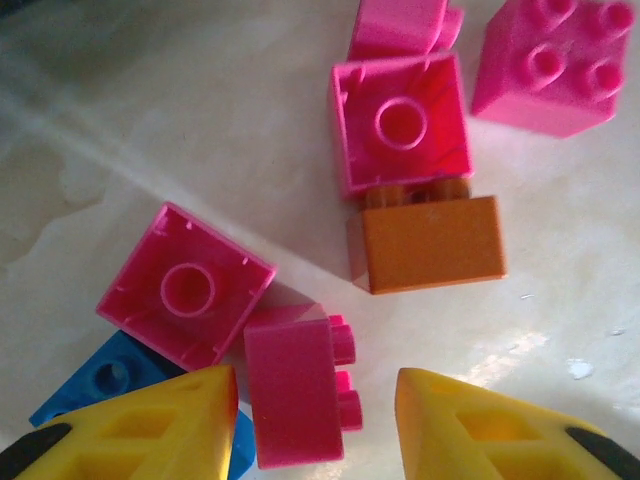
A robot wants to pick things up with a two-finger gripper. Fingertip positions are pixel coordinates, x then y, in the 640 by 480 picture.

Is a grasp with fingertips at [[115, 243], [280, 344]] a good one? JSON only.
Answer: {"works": true}

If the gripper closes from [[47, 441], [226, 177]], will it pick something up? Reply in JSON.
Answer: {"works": true}

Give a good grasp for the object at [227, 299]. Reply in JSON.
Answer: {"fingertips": [[90, 279], [258, 382]]}

